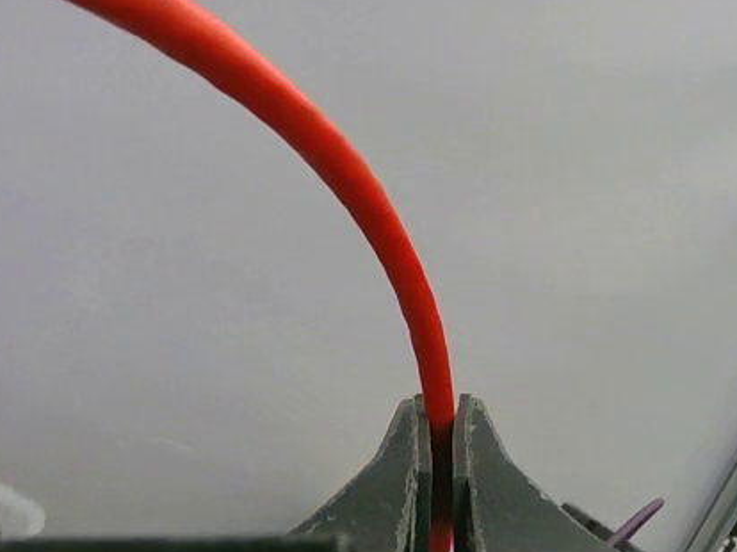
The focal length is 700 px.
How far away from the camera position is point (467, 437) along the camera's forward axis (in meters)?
0.112

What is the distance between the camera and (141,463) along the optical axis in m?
0.903

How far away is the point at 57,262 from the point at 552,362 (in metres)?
0.586

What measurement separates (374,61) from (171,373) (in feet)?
1.433

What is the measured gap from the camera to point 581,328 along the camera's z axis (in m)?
0.772

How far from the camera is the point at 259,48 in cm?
75.4

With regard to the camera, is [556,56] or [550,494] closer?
[556,56]

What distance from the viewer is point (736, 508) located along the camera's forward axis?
779mm

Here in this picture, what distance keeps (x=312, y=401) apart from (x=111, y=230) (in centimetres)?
30.1

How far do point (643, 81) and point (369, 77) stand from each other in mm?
283

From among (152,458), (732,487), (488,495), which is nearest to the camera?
(488,495)

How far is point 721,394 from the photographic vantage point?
0.763 meters

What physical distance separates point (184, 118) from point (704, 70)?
0.549 m

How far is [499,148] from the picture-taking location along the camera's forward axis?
740 mm

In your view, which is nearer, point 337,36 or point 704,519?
point 337,36

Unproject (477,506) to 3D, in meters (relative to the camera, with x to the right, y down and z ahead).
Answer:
(0.013, 0.028, 0.084)

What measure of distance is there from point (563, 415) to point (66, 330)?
0.602 metres

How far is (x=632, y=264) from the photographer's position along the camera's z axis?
29.34 inches

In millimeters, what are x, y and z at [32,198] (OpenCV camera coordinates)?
(-376, -86, 840)

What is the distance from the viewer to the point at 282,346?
836mm

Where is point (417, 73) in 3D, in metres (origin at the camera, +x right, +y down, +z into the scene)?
(0.052, -0.208, 0.735)

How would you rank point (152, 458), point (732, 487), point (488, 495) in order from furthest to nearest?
point (152, 458)
point (732, 487)
point (488, 495)
